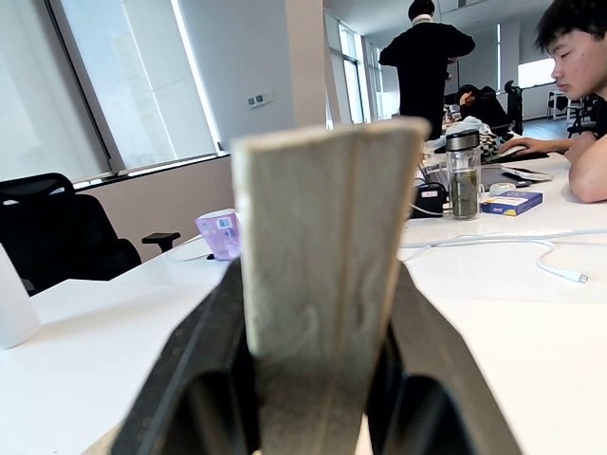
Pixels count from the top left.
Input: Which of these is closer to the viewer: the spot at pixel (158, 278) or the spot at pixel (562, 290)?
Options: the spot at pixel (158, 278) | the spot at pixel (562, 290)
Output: the spot at pixel (562, 290)
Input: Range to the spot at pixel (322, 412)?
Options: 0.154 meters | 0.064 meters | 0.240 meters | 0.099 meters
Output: 0.064 meters
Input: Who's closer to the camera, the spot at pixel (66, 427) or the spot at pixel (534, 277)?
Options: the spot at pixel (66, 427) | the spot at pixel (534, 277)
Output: the spot at pixel (66, 427)
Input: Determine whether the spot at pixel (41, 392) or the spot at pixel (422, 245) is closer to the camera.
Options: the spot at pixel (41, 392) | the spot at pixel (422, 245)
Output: the spot at pixel (41, 392)
